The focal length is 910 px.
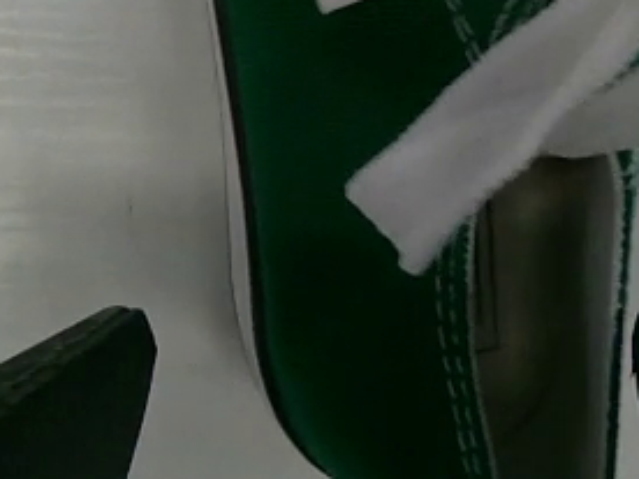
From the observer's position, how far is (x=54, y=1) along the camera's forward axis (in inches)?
6.60

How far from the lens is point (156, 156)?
0.18 m

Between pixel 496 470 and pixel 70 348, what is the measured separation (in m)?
0.06

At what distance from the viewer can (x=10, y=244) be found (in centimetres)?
18.0

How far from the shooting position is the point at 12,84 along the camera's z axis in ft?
0.56

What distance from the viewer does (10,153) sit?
17.5 cm

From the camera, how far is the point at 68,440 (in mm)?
123

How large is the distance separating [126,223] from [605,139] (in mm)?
110

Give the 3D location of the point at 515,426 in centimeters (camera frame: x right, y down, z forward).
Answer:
(2.7, 2.6, 12.1)

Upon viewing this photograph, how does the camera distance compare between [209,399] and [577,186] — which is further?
[209,399]

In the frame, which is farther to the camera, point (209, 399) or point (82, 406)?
point (209, 399)

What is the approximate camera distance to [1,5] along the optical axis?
6.57 inches

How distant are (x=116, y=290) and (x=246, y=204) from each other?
0.04 metres

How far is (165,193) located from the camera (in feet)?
0.59

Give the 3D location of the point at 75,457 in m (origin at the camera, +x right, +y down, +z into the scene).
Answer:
(-0.032, 0.029, 0.125)

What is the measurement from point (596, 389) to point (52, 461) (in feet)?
0.23

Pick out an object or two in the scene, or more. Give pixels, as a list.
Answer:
- sneaker (350, 8)
